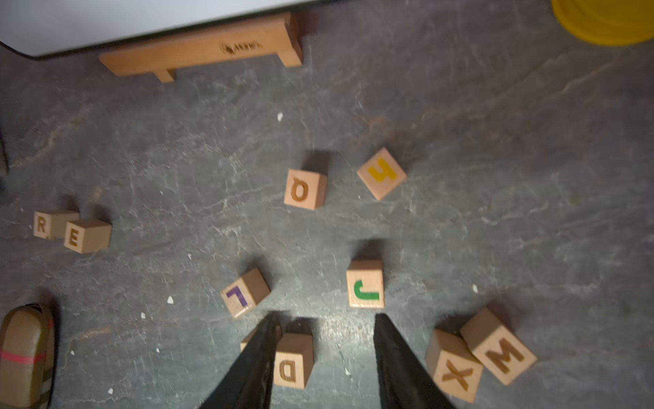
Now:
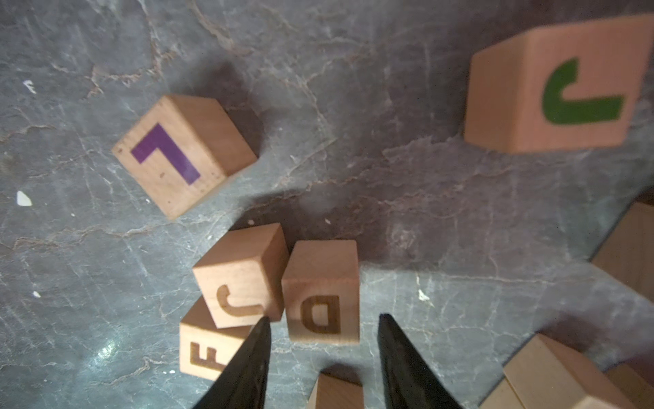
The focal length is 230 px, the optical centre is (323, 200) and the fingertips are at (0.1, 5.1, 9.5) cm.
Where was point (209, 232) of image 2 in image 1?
[246, 324]
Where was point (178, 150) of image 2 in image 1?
[241, 295]
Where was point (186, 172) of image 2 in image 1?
[243, 302]
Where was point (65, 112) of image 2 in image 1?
[199, 266]
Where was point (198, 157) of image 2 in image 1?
[247, 297]
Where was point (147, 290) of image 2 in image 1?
[211, 354]
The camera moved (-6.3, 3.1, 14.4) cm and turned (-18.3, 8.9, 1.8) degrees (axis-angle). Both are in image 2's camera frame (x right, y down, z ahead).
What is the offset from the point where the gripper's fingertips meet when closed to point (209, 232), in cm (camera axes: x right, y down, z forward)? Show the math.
Match in image 1: (246, 324)
Lens distortion: small, but non-square pixels can throw off triangulation
Estimated depth ≈ 11.9 cm
Right of the camera = (x − centre x) × depth / focal length = (209 − 323) × 11.9 / 230 = -5.9 cm
Down from the camera = (y − centre y) × depth / focal length = (232 − 200) × 11.9 / 230 = 1.7 cm
From the fingertips = (right, down, depth) − fingertips = (-5.9, 1.7, 11.9) − (0.1, 5.1, 9.5) = (-6.0, -3.4, 2.4) cm
Between the fingers? no
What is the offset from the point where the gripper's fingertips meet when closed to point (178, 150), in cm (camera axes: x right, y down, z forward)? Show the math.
Match in image 1: (241, 295)
Lens distortion: small, but non-square pixels can throw off triangulation
Estimated depth ≈ 7.5 cm
Right of the camera = (x − centre x) × depth / focal length = (178 − 323) × 7.5 / 230 = -4.7 cm
Down from the camera = (y − centre y) × depth / focal length = (150 − 200) × 7.5 / 230 = -1.6 cm
From the fingertips = (right, down, depth) − fingertips = (-4.7, -1.6, 7.5) − (0.1, 5.1, 9.5) = (-4.8, -6.7, -2.0) cm
Between the fingers? no
